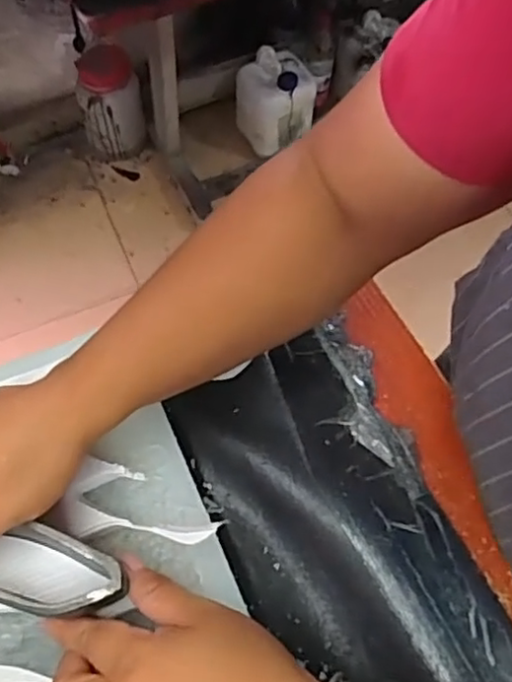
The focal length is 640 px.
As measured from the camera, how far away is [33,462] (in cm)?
31.5

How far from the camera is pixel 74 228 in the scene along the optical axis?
5.905 feet

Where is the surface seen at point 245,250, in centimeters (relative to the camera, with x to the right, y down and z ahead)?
(-0.8, -5.0, 35.7)

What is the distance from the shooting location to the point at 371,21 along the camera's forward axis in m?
1.83

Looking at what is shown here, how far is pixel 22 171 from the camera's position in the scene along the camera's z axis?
1.89m

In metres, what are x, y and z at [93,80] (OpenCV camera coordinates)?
(-0.440, -0.697, 1.662)

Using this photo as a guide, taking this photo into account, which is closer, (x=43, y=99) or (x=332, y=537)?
(x=332, y=537)

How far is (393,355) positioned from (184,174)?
142.7cm

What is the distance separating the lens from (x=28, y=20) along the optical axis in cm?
158.2

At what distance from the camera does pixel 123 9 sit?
1.09 meters

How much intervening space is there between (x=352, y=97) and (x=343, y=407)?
0.645 feet

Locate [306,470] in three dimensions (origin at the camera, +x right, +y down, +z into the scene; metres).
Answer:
(0.029, 0.083, 0.424)

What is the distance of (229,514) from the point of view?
0.42 metres

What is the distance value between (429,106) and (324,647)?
0.30 meters

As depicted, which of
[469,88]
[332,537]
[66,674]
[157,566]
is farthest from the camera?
[332,537]

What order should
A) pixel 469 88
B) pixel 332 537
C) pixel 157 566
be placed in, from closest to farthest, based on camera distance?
pixel 469 88
pixel 157 566
pixel 332 537

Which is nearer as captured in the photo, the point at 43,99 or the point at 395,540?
the point at 395,540

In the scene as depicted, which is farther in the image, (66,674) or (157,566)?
(157,566)

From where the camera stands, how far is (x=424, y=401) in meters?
0.45

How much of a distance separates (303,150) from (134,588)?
0.26 m

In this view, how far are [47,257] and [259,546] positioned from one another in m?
1.51

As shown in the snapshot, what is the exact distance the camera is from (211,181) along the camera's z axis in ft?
5.91

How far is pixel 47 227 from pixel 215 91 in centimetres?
61.6
